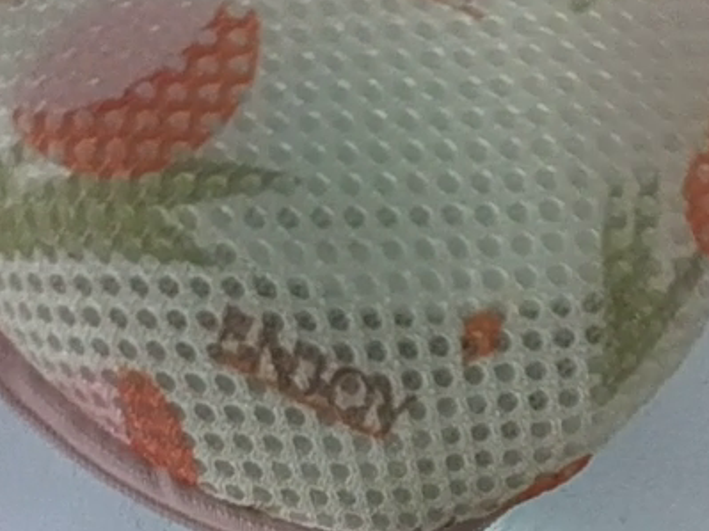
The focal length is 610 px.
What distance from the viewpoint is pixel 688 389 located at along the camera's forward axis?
0.116 m

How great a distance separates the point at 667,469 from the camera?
11.7 cm

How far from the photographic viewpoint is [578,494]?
125 mm

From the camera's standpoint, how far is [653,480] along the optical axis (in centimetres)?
11.8

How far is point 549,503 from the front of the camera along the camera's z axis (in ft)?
0.420
